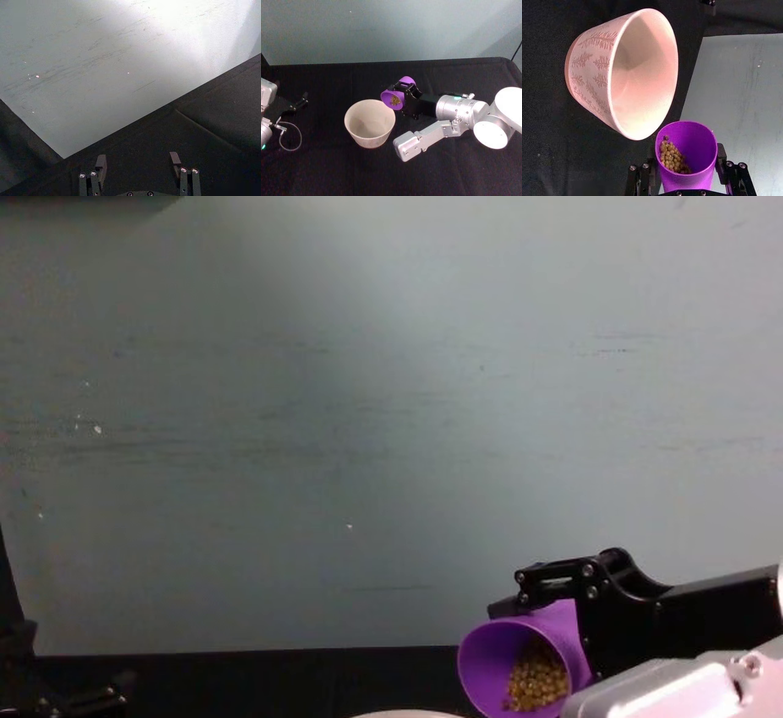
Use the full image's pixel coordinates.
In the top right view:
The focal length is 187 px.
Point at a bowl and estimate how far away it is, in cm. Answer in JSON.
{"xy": [675, 64], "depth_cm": 25.1}
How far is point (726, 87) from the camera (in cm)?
80.3
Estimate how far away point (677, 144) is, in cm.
17.0
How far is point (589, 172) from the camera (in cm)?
23.6
